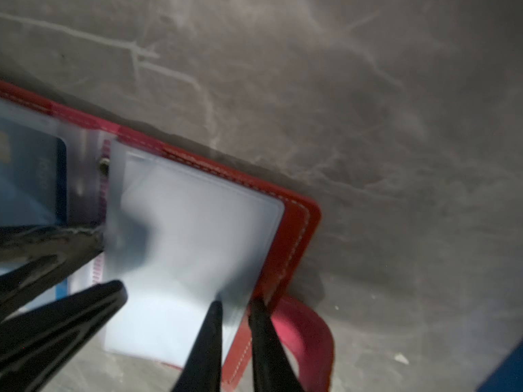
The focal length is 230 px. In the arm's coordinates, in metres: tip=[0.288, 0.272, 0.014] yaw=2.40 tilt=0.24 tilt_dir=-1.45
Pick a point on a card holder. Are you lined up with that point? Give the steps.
Card holder: pixel (300, 230)
Spot straight below the gripper: (233, 306)
Error right in the picture ~ 0.024 m
Error up in the picture ~ 0.037 m
Picture right, in the arm's axes = (cos(yaw), sin(yaw)) = (cos(2.40), sin(2.40)) = (-0.737, 0.675)
Picture up, in the arm's axes = (-sin(yaw), cos(yaw)) = (-0.675, -0.737)
Move = error right * picture right + error up * picture up = 0.024 * (-0.737, 0.675) + 0.037 * (-0.675, -0.737) = (-0.043, -0.011) m
Goal = tip + move = (0.288, 0.272) + (-0.043, -0.011) = (0.245, 0.261) m
Distance to move = sqrt((-0.043)**2 + (-0.011)**2) = 0.044 m
Lined up (within 0.02 m)? 0.044 >= 0.02, so no
